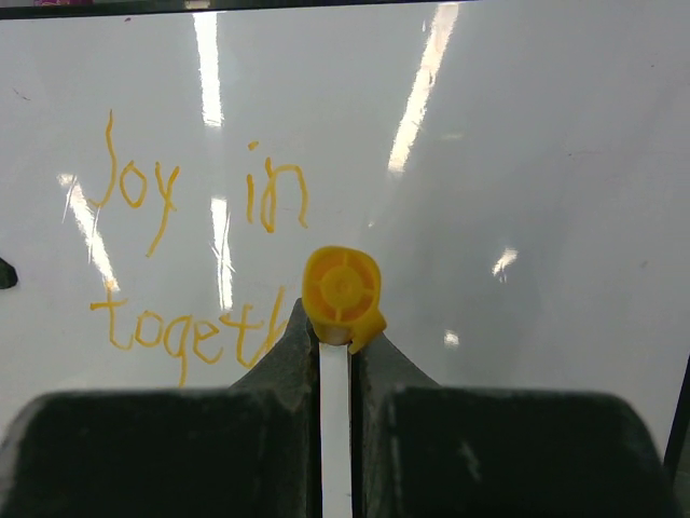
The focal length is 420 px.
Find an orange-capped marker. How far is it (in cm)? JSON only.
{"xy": [341, 283], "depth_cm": 7.3}
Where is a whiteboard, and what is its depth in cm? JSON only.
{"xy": [494, 146], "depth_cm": 18.3}
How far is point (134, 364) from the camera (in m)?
0.255
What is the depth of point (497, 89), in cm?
17.8
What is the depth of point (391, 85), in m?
0.187
